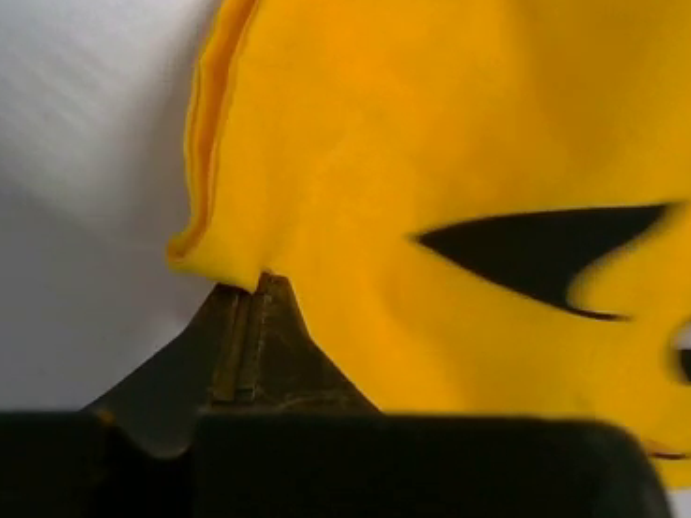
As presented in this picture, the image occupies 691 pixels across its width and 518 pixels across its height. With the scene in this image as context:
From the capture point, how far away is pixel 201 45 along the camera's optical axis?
151mm

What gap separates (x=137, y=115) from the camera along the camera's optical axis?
0.499ft

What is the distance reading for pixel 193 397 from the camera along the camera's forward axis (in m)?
0.084

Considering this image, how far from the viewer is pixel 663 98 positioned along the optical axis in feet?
0.599

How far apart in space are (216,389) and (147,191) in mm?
84

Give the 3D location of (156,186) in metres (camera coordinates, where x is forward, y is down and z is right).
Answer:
(0.160, -0.016, -0.042)

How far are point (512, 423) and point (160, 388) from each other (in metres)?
0.060

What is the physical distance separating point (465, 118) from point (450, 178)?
0.60 inches

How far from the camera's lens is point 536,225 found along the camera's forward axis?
0.631 ft

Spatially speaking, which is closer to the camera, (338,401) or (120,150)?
(338,401)

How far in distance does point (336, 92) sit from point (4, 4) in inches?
2.81

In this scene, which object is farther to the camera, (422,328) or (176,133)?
(422,328)

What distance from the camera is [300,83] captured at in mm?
159

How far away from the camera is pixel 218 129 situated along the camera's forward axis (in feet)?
0.507

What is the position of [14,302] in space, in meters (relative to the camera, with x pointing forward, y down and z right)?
(0.160, 0.010, -0.074)

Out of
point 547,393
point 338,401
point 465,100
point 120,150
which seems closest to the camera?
point 338,401

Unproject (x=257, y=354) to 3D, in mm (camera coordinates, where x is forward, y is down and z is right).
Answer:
(100, 13, -12)

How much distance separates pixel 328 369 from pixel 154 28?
0.287ft

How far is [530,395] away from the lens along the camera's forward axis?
0.687ft

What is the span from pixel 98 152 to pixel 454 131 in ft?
0.275

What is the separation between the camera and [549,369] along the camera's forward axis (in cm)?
20.9

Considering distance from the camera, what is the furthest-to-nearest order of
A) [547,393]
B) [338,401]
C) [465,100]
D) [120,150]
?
[547,393] > [465,100] > [120,150] > [338,401]

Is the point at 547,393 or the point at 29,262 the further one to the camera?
the point at 547,393
